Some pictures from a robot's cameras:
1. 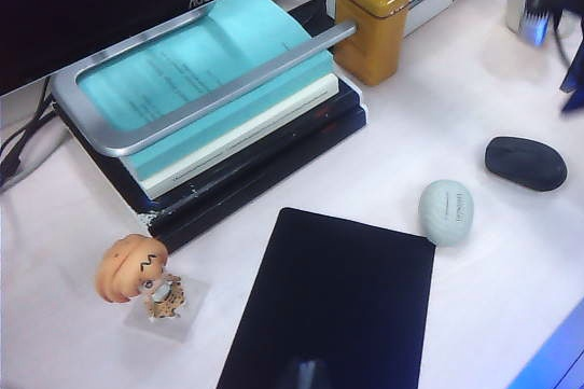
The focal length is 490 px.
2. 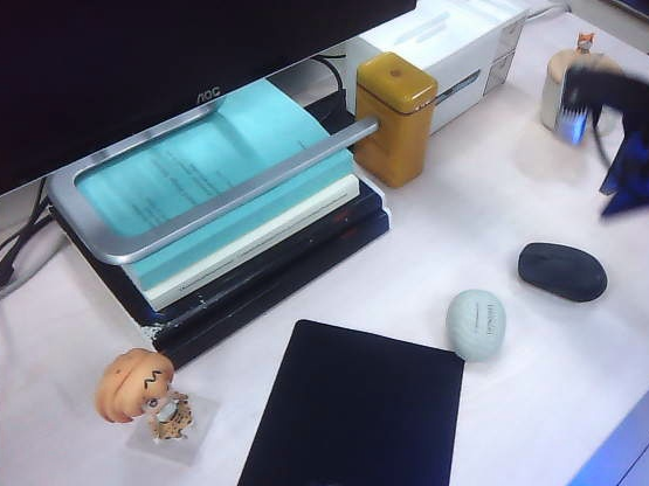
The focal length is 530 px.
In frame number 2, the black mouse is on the right.
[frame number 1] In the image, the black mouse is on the right.
